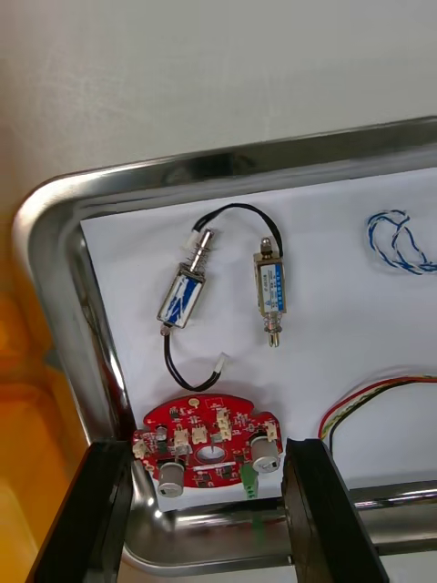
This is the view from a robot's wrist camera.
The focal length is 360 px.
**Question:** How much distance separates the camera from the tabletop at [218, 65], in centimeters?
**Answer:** Close to 16.4 centimeters.

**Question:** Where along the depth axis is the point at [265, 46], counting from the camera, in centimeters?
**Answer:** Maybe 16.2 centimeters.

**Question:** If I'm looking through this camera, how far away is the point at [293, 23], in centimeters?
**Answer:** Roughly 15.9 centimeters.

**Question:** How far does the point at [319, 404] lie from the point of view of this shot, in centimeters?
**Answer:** Roughly 22.3 centimeters from the viewpoint.

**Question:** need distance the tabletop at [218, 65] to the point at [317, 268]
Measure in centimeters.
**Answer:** Roughly 11.1 centimeters.

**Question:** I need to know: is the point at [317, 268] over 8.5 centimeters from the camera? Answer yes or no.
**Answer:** yes

